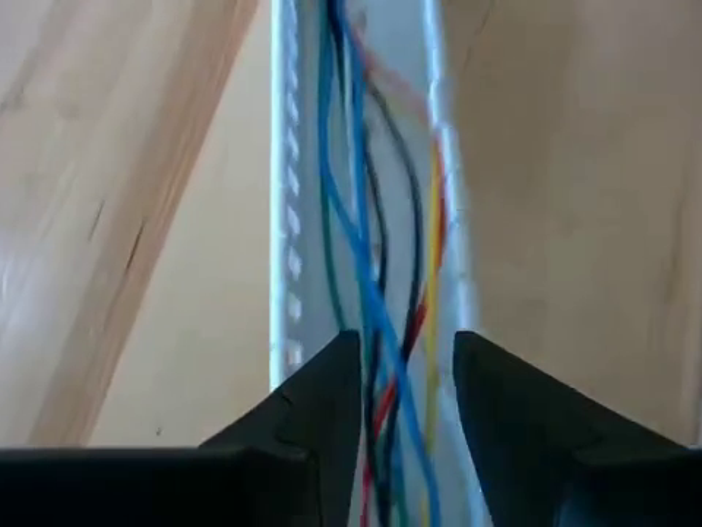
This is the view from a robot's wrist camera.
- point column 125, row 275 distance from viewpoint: 0.20 metres
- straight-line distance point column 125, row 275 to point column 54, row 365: 0.04 metres
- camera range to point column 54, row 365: 0.19 metres
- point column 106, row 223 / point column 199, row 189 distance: 0.04 metres
